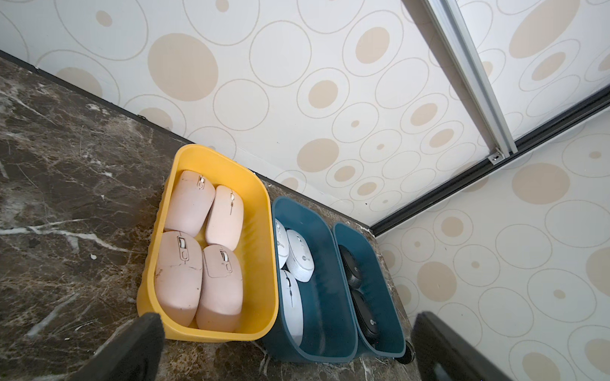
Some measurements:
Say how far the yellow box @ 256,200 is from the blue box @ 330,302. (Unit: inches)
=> I'd say 9 in.
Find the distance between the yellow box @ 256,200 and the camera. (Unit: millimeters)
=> Its depth is about 435 mm.
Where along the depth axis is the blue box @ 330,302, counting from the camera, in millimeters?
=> The depth is 461 mm.
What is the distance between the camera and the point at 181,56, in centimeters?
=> About 37 cm from the camera.
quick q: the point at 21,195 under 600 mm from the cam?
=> yes
